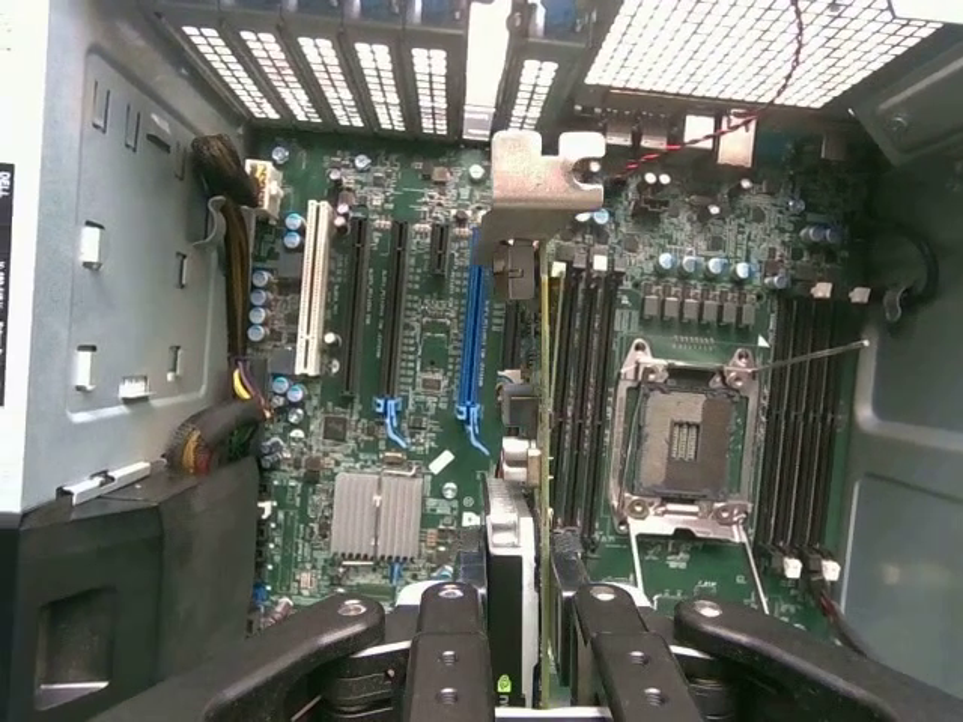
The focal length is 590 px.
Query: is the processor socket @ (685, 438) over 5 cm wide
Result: Yes
